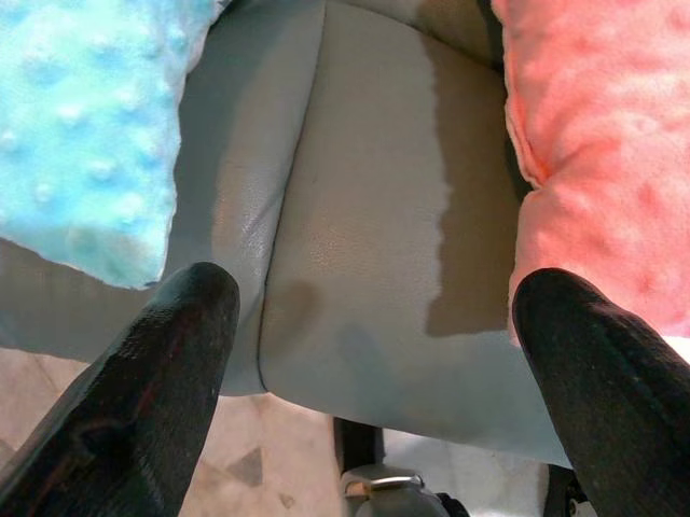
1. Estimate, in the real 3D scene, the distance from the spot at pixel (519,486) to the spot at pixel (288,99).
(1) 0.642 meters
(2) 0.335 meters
1
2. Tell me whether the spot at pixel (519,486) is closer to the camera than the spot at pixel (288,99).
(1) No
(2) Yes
1
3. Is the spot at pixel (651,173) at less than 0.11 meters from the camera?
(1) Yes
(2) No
2
